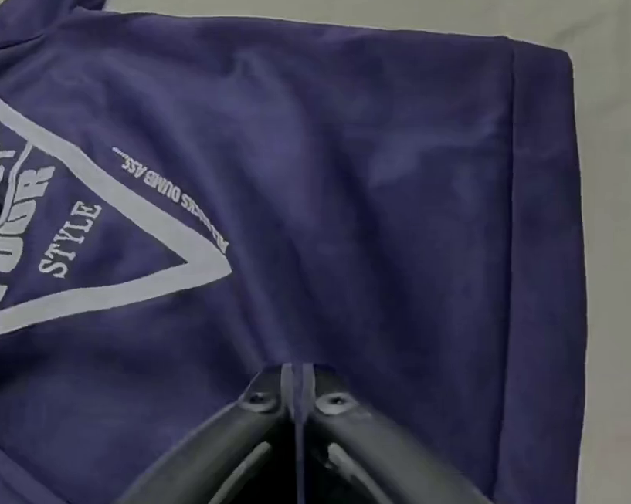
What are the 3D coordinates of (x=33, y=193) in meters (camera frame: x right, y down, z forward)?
(-0.181, -0.032, 0.244)

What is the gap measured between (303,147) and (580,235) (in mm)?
169

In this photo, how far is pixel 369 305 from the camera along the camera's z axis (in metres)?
0.214

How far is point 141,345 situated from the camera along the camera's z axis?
20.6 centimetres

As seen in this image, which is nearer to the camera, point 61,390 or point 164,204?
point 61,390

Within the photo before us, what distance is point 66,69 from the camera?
0.287m

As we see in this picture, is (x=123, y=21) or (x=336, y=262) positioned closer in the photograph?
(x=336, y=262)

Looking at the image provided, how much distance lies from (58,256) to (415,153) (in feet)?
0.703

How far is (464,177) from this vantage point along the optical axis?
0.781ft

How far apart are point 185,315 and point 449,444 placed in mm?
142

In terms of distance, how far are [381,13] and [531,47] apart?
118mm

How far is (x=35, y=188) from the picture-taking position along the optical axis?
24.5 centimetres

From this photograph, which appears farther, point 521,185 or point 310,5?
point 310,5

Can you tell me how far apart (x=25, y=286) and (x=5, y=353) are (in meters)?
0.041

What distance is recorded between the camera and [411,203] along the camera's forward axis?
0.236 meters

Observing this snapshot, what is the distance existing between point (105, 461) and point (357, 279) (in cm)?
15.6

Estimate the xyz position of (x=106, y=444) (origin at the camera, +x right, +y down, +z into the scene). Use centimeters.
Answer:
(-10.0, 9.9, 19.1)

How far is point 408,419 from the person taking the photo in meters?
0.200

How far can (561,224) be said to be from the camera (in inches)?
8.90

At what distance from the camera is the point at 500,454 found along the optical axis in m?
0.189

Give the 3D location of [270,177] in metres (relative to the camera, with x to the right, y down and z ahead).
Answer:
(-0.025, -0.041, 0.239)
